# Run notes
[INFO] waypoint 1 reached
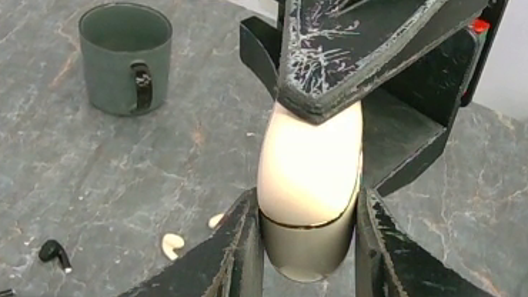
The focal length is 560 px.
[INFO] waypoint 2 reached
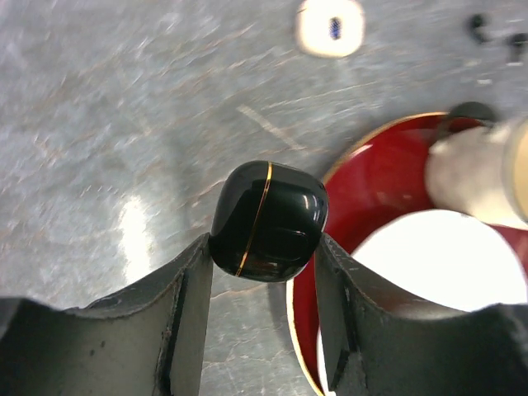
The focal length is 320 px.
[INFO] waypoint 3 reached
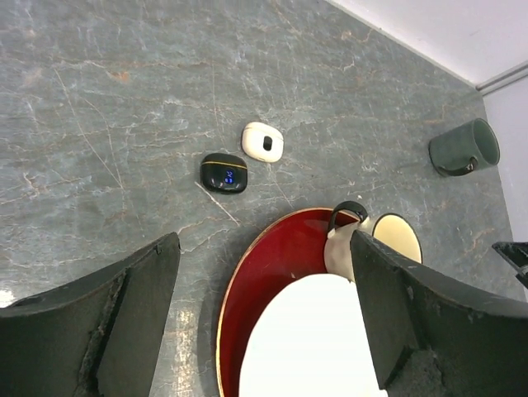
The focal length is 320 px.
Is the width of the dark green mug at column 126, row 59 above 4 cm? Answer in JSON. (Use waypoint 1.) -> {"answer": true}
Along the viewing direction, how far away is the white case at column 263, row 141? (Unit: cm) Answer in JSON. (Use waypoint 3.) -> {"answer_cm": 38.4}
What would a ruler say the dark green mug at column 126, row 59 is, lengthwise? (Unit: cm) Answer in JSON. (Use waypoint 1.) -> {"answer_cm": 11.8}
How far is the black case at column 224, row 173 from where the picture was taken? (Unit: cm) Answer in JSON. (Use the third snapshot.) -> {"answer_cm": 34.7}
